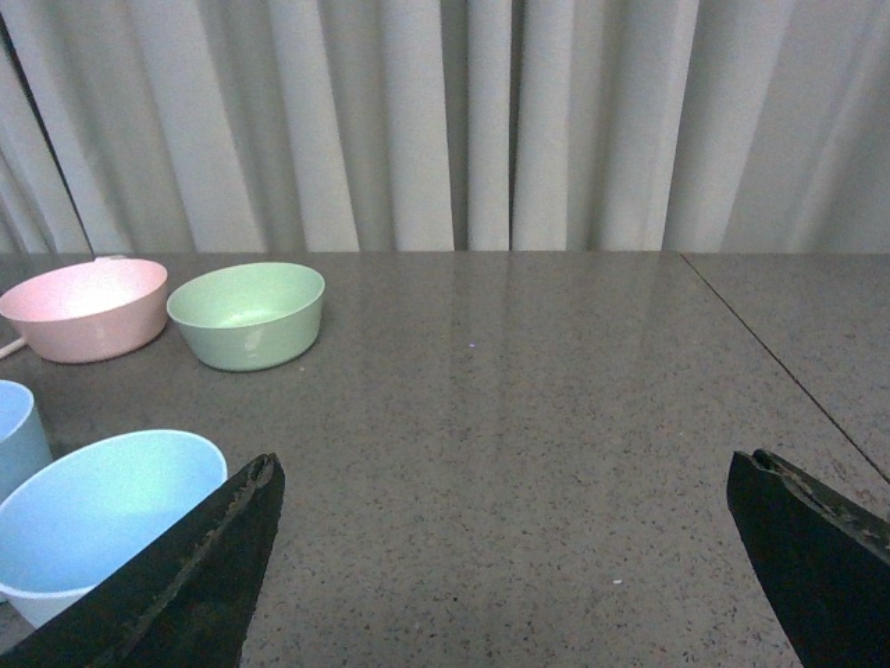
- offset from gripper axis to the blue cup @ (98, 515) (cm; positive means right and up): -15, -11
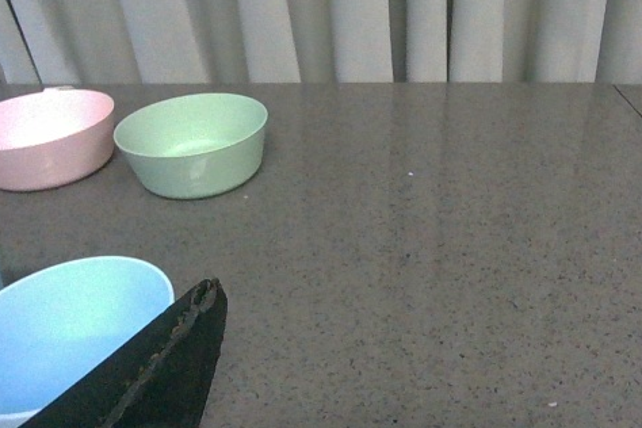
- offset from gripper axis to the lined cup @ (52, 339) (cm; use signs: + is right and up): -15, -11
